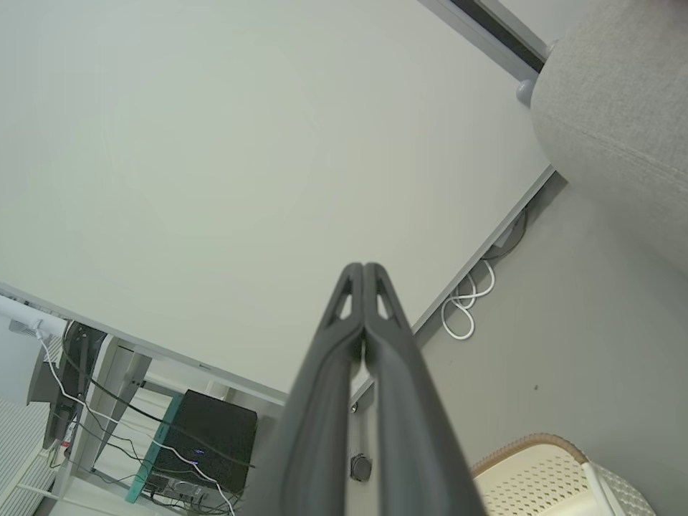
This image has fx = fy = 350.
In this image, is the spot at pixel [589, 51] over 10 centimetres away from the camera?
Answer: Yes.
Next, the distance between the spot at pixel [490, 154] and the spot at pixel [589, 51]. Measure in centimeters.
Answer: 39 centimetres.
So is the spot at pixel [490, 154] further from the camera than 50 centimetres, would you say?
Answer: Yes.
From the spot at pixel [201, 134], how far is the spot at pixel [246, 422]? Measure in centimeters.
Answer: 208 centimetres.
Determine whether the spot at pixel [403, 41] is positioned farther from the camera than the spot at pixel [246, 422].
Answer: No.
